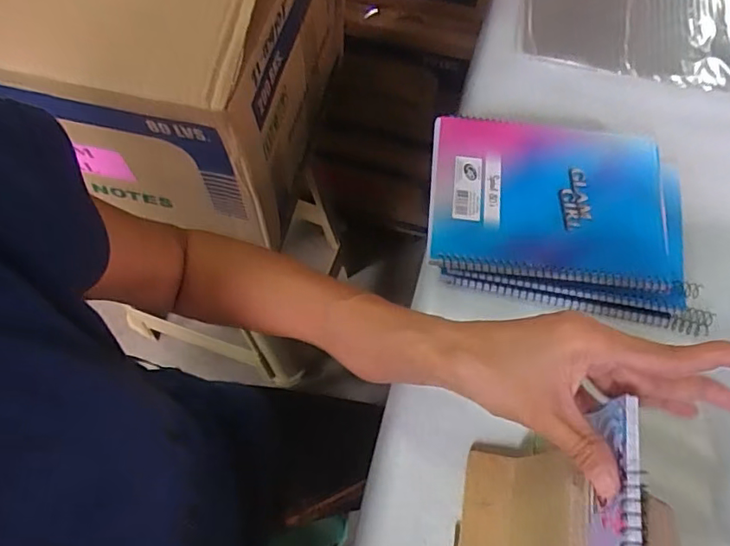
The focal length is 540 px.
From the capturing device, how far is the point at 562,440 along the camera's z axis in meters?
0.278

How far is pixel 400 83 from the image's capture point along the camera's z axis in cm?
82.0

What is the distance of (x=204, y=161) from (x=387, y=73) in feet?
1.389

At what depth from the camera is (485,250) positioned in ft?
1.479

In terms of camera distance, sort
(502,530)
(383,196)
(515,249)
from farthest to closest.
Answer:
(383,196) > (515,249) > (502,530)

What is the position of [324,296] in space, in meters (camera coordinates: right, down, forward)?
(-0.025, 0.015, 0.342)

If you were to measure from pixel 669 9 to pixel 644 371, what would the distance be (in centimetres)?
52.9

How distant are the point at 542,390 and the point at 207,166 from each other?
0.352 m

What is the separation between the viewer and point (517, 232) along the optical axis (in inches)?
18.07

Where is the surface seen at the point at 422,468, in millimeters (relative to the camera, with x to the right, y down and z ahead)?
(43, 148, 408)

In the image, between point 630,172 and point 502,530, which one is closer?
point 502,530

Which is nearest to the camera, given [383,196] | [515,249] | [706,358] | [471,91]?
[706,358]

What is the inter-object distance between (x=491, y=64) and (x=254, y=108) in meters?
0.295

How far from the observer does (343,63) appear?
0.814 m

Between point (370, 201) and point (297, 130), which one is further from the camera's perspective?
point (370, 201)

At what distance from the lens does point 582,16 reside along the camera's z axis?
2.060 ft

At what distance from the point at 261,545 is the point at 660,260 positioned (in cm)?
47.2

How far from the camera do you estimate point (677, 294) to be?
0.445m

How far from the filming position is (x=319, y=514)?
586 mm

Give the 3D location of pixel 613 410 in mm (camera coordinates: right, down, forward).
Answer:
(132, 73, 286)

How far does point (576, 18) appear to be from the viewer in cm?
63.0

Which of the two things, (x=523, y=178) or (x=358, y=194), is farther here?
(x=358, y=194)

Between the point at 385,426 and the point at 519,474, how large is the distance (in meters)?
0.105
